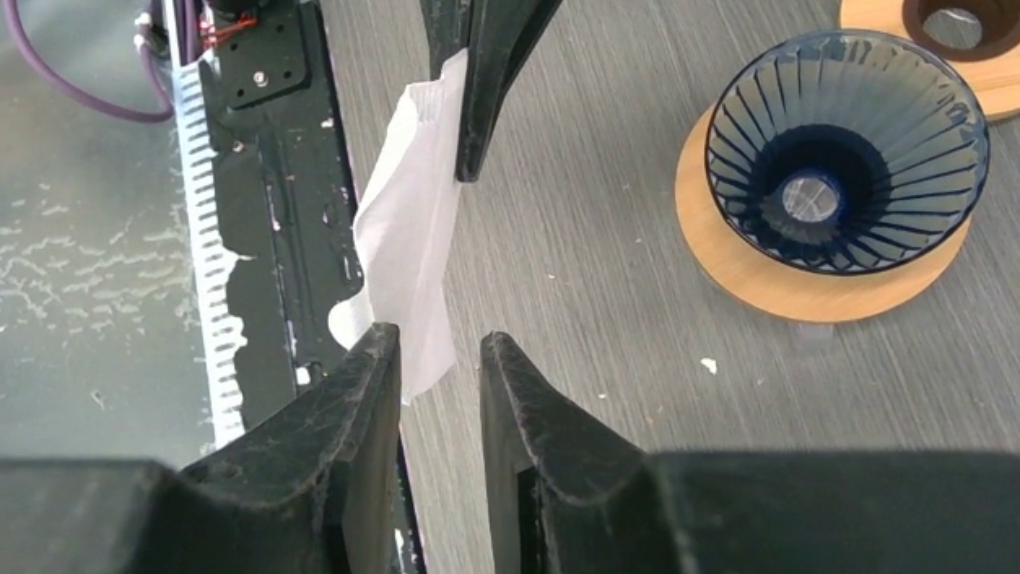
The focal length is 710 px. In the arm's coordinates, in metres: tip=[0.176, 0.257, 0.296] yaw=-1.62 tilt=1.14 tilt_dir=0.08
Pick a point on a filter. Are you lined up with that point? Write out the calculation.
Filter: pixel (846, 153)
Spot straight below the gripper: (576, 405)
Error right in the image ≈ 0.135 m
Error up in the image ≈ 0.104 m
Image right, in the arm's axes = (cos(yaw), sin(yaw)) = (cos(-1.62), sin(-1.62)) = (-0.049, -0.999)
Image up, in the arm's axes = (-sin(yaw), cos(yaw)) = (0.999, -0.049)
Move = error right · image right + error up · image up = 0.135 · (-0.049, -0.999) + 0.104 · (0.999, -0.049) = (0.097, -0.140) m
New position = tip + move = (0.176, 0.257) + (0.097, -0.140) = (0.273, 0.117) m
Length of the move = √(0.097² + (-0.140)²) = 0.170 m
Lined up (within 0.02 m)? 0.170 ≥ 0.02, so no
